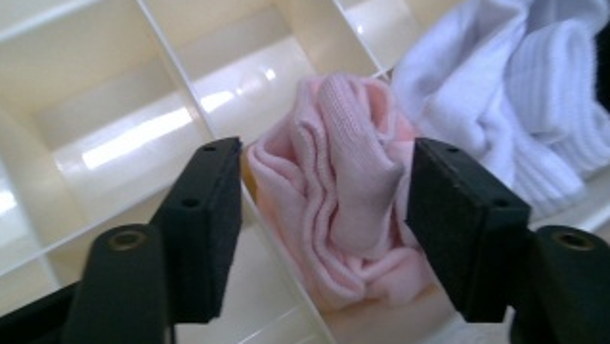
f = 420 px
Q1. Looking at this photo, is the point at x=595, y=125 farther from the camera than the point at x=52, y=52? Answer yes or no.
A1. No

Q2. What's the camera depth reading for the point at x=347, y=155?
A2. 4.2 in

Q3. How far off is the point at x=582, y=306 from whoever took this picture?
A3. 2.2 in

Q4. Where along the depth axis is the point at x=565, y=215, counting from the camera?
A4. 4.5 in

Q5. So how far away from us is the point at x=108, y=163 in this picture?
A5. 6.5 in

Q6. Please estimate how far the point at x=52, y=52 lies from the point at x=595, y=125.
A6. 6.7 in

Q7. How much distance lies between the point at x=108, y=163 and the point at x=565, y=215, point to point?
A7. 6.3 in

